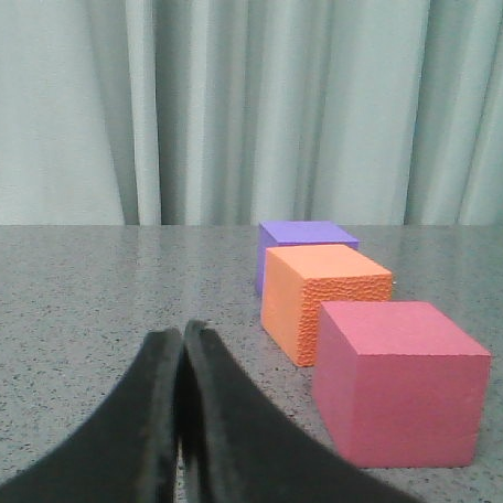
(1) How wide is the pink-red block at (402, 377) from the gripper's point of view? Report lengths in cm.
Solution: Maybe 8.4 cm.
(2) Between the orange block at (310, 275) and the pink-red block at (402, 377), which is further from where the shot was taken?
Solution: My answer is the orange block.
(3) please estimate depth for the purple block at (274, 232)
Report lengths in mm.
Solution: The purple block at (274, 232) sits about 426 mm away.
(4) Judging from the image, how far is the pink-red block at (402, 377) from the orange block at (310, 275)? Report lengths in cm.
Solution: It's about 10.0 cm.
